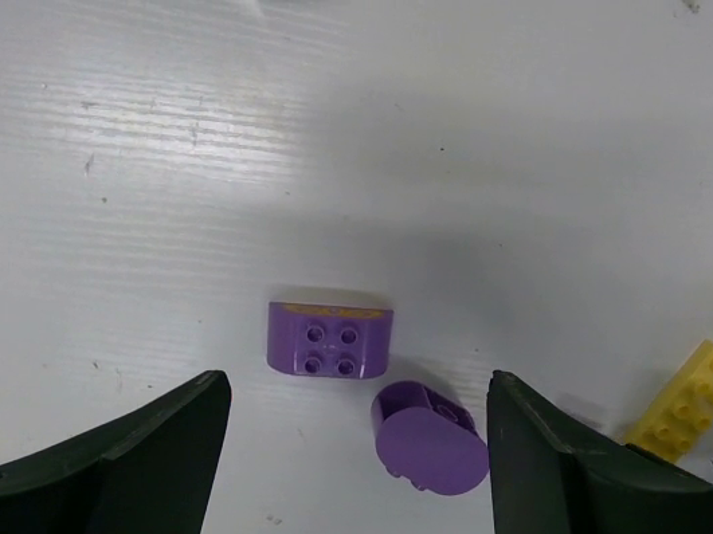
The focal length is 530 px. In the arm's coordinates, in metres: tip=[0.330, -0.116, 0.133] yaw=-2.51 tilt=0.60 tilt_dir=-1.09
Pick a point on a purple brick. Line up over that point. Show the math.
Purple brick: pixel (329, 338)
Where the gripper would land: (327, 291)
Offset right in the image ≈ 0.000 m
Offset up in the image ≈ -0.019 m
Image right, in the arm's axes = (cos(yaw), sin(yaw)) = (cos(-2.51), sin(-2.51)) = (-0.807, -0.590)
Image up, in the arm's axes = (-sin(yaw), cos(yaw)) = (0.590, -0.807)
Move = offset right × image right + offset up × image up = 0.000 × (-0.807, -0.590) + (-0.019) × (0.590, -0.807) = (-0.011, 0.015) m
New position = tip + move = (0.330, -0.116) + (-0.011, 0.015) = (0.319, -0.101) m
Length of the move = √((-0.011)² + 0.015²) = 0.019 m
Lined up already (within 0.02 m)? 0.019 < 0.02, so yes
